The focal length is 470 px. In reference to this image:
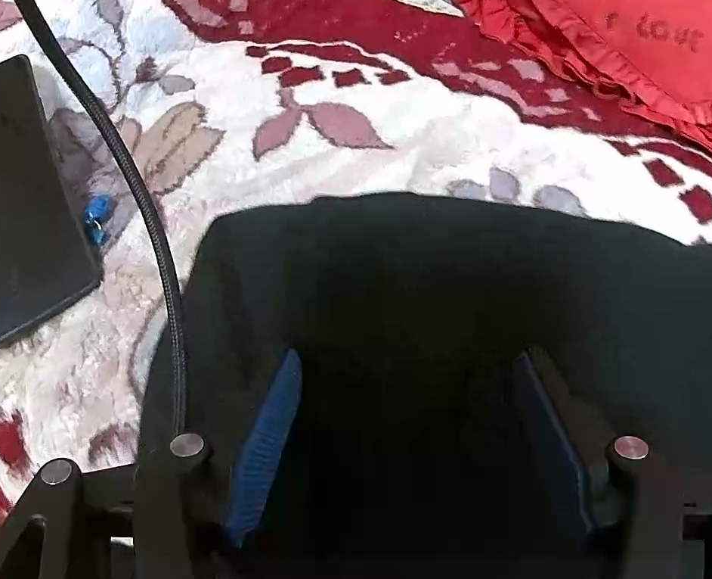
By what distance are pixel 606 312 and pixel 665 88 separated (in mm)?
225

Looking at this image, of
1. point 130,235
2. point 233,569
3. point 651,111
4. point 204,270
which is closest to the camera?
point 233,569

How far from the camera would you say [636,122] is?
0.825ft

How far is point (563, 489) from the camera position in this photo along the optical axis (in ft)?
0.250

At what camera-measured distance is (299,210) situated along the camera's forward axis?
0.160 meters

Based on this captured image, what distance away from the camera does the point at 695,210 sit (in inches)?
8.17

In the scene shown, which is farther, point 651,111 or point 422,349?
point 651,111

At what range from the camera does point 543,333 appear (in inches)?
5.68

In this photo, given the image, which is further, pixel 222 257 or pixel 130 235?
pixel 130 235

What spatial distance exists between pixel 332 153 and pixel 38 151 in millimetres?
163

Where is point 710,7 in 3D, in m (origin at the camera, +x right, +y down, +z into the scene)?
(0.258, -0.205, 0.220)

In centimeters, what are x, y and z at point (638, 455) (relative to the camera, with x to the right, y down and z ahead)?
(5.0, 3.2, 7.0)

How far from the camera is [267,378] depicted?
0.353ft

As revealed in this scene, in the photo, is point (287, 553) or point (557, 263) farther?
point (557, 263)

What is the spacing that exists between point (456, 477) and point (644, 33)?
0.315 metres

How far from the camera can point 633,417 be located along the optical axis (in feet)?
0.437

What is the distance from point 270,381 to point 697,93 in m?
0.339

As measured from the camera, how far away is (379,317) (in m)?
0.145

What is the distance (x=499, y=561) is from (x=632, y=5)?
344 millimetres

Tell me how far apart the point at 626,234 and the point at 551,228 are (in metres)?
0.037

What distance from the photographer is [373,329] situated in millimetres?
143

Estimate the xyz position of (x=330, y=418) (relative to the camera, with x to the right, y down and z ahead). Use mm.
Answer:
(-8, 38, 133)

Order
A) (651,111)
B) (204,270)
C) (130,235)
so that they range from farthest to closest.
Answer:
1. (651,111)
2. (130,235)
3. (204,270)
